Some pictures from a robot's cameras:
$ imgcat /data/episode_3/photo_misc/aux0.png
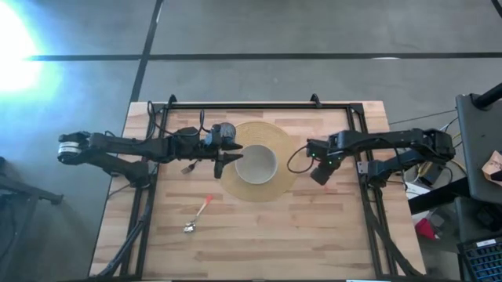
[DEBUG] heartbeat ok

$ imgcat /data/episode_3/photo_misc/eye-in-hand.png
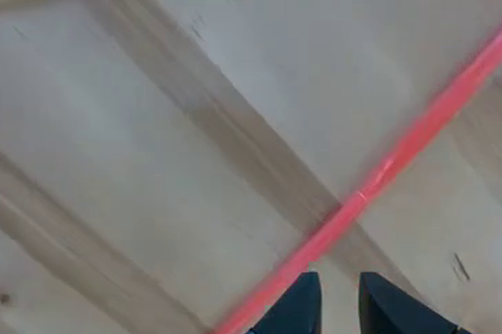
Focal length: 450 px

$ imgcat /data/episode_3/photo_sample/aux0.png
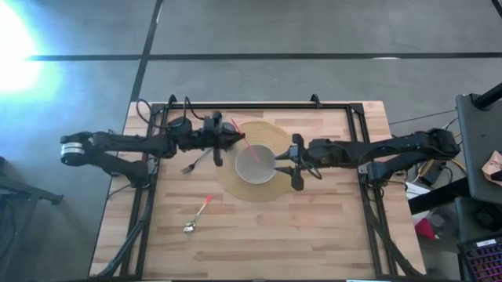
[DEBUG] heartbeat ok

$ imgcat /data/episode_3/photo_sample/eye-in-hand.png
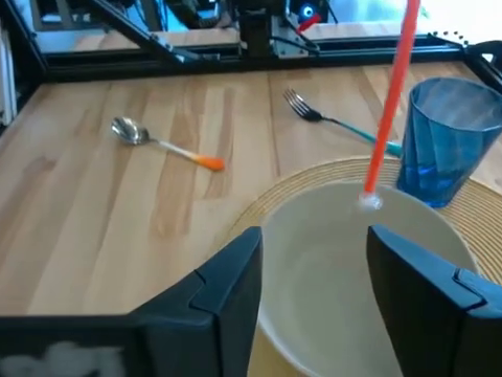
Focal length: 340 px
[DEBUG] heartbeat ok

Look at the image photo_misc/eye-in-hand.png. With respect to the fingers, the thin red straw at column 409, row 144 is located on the right.
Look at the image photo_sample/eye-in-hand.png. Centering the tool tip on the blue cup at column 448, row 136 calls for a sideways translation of 126 mm to the right.
